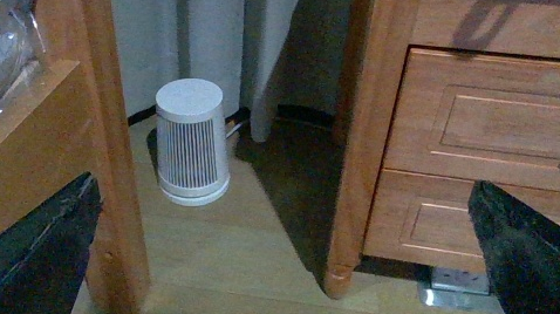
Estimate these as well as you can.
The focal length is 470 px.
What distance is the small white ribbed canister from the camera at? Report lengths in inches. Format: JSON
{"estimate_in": 30.8}
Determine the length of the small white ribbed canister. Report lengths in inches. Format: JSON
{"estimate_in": 8.9}
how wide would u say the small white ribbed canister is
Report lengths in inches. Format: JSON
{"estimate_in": 4.7}
